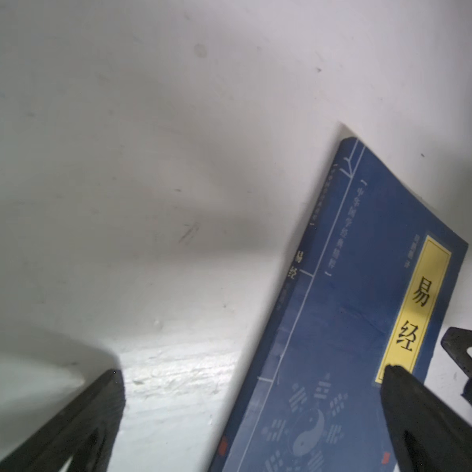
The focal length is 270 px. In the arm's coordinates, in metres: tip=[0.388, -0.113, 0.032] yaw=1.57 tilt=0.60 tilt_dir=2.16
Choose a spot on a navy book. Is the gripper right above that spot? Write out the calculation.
Navy book: at (361, 304)
Spot straight below the gripper: (219, 345)
Gap right in the image ~ 0.080 m
Gap up in the image ~ 0.005 m
Image right, in the arm's axes = (cos(yaw), sin(yaw)) = (cos(1.57), sin(1.57)) = (0.001, 1.000)
Image up, in the arm's axes = (-sin(yaw), cos(yaw)) = (-1.000, 0.001)
Move = gap right * image right + gap up * image up = 0.080 * (0.001, 1.000) + 0.005 * (-1.000, 0.001) = (-0.005, 0.080) m
Target = tip + move = (0.388, -0.113) + (-0.005, 0.080) = (0.383, -0.033) m
Length of the move = sqrt((-0.005)**2 + 0.080**2) = 0.080 m
Lined up (within 0.02 m)? 0.080 >= 0.02, so no
